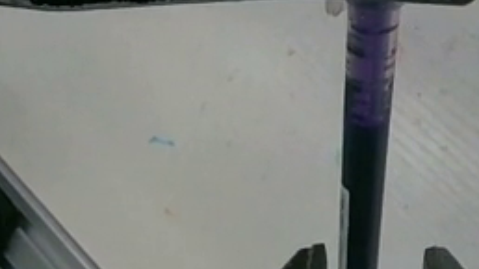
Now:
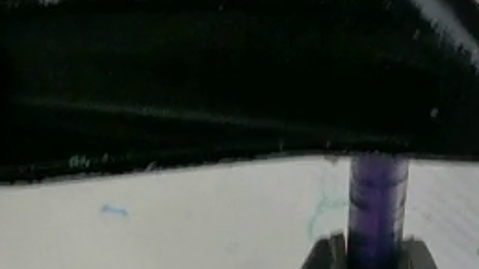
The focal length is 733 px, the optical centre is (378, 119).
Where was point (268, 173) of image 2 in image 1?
[303, 108]
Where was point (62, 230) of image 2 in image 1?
[114, 159]
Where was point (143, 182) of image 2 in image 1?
[190, 116]
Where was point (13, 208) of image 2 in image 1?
[71, 139]
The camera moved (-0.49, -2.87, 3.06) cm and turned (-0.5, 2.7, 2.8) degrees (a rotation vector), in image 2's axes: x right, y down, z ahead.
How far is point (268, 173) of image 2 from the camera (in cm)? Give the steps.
Match in image 1: (303, 108)
Lens distortion: small
With the camera's turn undone = (303, 108) rotated by (0.5, -2.7, -2.8) degrees = (267, 106)
Parallax in y = 106 - 173 = -67 px
Pixels from centre = 106 - 119 = -13 px
Depth = (focal length * move down - pixels from centre * move ahead) / parallax = (733 * (-2.87) - (-13) * 3.06) / (-67) = (-2103.71 - (-39.78)) / (-67) = -2063.93 / (-67) = 30.8 cm
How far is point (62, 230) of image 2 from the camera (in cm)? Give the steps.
Match in image 1: (114, 159)
Lens distortion: small
With the camera's turn undone = (114, 159) rotated by (0.5, -2.7, -2.8) degrees = (77, 167)
Parallax in y = 167 - 230 = -63 px
Pixels from centre = 167 - 119 = 48 px
Depth = (focal length * move down - pixels from centre * move ahead) / parallax = (733 * (-2.87) - 48 * 3.06) / (-63) = (-2103.71 - 146.88) / (-63) = -2250.59 / (-63) = 35.7 cm
